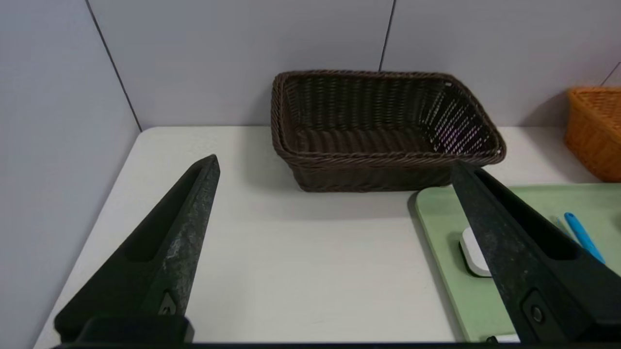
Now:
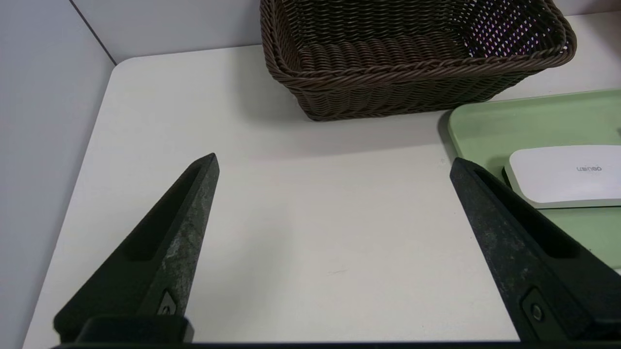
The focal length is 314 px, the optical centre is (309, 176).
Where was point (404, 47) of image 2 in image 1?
[382, 139]
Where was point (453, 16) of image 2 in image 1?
[421, 119]
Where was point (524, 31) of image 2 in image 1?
[471, 136]
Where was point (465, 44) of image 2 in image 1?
[431, 141]
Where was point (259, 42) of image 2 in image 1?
[267, 125]
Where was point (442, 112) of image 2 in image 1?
[411, 192]
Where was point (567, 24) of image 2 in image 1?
[500, 134]
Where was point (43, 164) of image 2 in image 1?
[73, 207]
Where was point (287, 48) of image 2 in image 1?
[289, 132]
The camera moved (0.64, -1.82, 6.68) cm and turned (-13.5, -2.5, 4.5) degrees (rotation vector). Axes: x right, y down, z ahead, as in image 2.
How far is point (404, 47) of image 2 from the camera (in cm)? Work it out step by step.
Match in image 1: (382, 139)
Lens distortion: small
With the camera's turn undone = (382, 139) rotated by (13.5, 2.5, -4.5) degrees = (395, 53)
Shift in x = 395 - 404 = -9 px, too small to triangulate
Depth ≈ 42.7 cm
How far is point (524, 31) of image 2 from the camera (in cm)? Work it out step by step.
Match in image 1: (471, 136)
Lens distortion: small
With the camera's turn undone = (471, 136) rotated by (13.5, 2.5, -4.5) degrees = (493, 40)
Shift in x = 493 - 524 = -31 px
Pixels from centre = 493 - 309 = 184 px
Depth = (focal length · move right - pixels from centre · move ahead) / shift = (314 · 0.64 - 184 · 6.68) / (-31) = (200.96 - 1229.12) / (-31) = -1028.16 / (-31) = 33.2 cm
